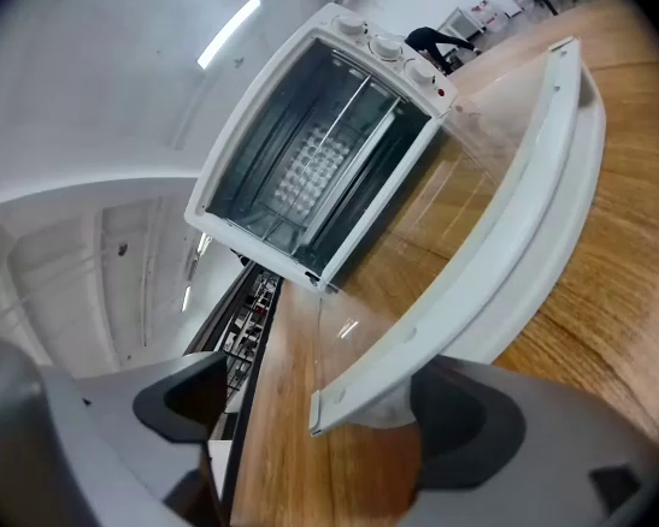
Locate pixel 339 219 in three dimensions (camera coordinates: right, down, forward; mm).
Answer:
(18, -79, 322)

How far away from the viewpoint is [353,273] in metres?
0.273

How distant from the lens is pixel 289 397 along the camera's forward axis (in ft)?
0.752

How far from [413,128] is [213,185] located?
1.046 feet

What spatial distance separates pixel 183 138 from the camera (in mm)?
2282

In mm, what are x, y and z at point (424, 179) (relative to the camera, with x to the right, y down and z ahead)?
(131, -114, 225)

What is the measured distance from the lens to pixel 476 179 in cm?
14.0

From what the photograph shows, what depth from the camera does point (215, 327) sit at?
56.8cm

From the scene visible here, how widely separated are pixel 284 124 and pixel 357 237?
263 mm

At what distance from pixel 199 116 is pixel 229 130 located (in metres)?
3.885

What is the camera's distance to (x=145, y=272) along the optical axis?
9.573 feet

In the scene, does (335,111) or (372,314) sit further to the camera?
(335,111)

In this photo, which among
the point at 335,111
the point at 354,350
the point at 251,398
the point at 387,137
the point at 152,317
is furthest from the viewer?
the point at 152,317

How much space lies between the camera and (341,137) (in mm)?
415

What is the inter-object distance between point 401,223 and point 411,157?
0.334 feet

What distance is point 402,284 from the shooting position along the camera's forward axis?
16.9 cm

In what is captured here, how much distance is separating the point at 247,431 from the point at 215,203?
0.452 m

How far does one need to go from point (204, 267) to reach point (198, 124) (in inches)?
155.42

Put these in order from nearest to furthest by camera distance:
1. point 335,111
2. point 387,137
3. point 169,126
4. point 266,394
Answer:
1. point 387,137
2. point 266,394
3. point 335,111
4. point 169,126

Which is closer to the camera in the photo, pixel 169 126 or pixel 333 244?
pixel 333 244

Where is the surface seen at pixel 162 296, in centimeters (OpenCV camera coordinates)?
(-478.1, 94.0, 398.4)

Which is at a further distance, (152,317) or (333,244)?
(152,317)

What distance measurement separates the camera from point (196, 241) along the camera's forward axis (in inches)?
181.00
